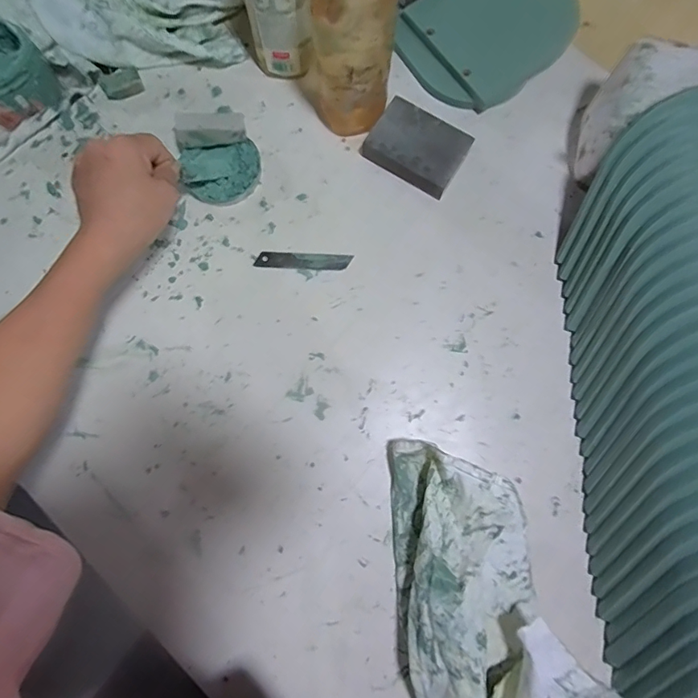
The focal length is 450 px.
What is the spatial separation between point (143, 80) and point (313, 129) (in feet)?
0.65

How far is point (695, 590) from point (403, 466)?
23.3cm

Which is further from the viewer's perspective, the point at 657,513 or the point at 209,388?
the point at 209,388

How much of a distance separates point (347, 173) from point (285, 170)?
68 mm

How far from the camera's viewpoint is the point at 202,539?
42.1 cm

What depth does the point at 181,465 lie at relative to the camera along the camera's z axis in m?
0.43

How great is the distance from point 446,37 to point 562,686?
2.061 feet

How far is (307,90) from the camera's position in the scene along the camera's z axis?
0.53m

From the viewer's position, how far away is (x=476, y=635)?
13.86 inches

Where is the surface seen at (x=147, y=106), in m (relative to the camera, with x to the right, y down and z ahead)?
(-0.227, -0.273, 0.505)

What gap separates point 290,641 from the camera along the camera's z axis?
0.41m

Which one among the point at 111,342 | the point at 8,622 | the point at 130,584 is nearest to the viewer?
the point at 8,622

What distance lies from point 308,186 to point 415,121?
0.13m

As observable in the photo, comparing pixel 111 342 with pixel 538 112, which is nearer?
pixel 111 342

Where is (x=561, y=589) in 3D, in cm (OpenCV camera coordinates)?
(20.1, 22.7, 42.3)

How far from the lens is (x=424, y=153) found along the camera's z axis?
0.48 metres

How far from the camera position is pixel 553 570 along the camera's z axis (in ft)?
1.40

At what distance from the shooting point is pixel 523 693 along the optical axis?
0.35 metres

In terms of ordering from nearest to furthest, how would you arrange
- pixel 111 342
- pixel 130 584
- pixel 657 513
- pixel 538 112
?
pixel 657 513 → pixel 130 584 → pixel 111 342 → pixel 538 112

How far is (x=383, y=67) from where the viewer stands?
422mm

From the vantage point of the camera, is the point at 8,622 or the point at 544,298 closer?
the point at 8,622

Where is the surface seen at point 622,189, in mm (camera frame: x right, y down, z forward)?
(244, -143, 401)

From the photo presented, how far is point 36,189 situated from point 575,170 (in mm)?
581
